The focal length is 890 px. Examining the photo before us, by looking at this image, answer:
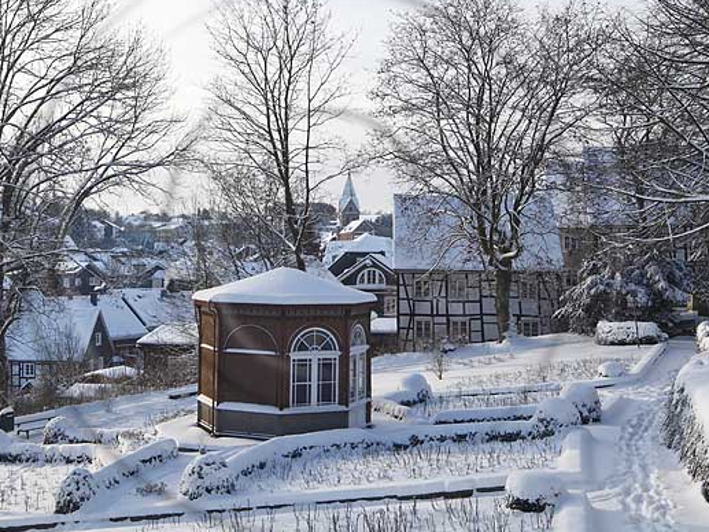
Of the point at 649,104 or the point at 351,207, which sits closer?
the point at 649,104

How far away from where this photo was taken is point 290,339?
19.6m

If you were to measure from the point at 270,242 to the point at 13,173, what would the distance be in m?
13.4

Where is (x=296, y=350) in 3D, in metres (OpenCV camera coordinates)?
(-1.28, 1.86, 19.69)

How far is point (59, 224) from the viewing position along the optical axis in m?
26.0

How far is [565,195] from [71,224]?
20234mm

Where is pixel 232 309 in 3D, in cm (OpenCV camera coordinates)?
(-272, 95, 1969)

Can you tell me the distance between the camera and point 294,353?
19.7 meters

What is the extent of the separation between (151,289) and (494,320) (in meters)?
22.6

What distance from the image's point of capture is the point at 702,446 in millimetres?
13623

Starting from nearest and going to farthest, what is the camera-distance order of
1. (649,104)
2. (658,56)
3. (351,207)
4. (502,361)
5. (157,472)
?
(658,56)
(649,104)
(157,472)
(502,361)
(351,207)

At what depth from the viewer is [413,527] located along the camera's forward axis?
35.5ft

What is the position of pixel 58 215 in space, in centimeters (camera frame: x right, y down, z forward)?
(-928, -157, 2743)

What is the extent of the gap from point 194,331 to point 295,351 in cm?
2068

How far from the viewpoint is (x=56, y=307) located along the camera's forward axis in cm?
2803

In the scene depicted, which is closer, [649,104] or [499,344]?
[649,104]

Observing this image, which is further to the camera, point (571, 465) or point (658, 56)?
point (571, 465)

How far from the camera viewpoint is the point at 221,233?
4277 cm

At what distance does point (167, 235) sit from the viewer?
58439mm

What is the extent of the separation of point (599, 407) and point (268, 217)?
738 inches

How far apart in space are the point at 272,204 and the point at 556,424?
748 inches

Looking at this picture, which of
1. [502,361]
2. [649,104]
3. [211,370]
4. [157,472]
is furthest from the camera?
[502,361]

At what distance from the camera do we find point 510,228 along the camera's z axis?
3554cm
